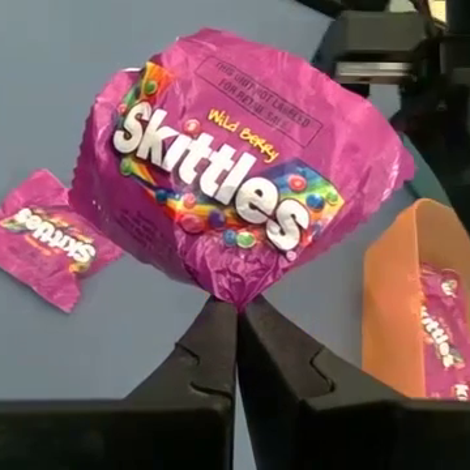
If the arms must not cross, with one working from the image's left and the other from its right, which object goes to the right arm, the magenta packet @ 35,239 or the magenta-pink candy packet @ 242,161? Answer in JSON.
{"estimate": "the magenta-pink candy packet"}

If this image had been mistakenly mirrored left-to-right, on which side of the magenta packet @ 35,239 would the magenta-pink candy packet @ 242,161 appear, left or right? Answer in JSON.
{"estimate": "left"}

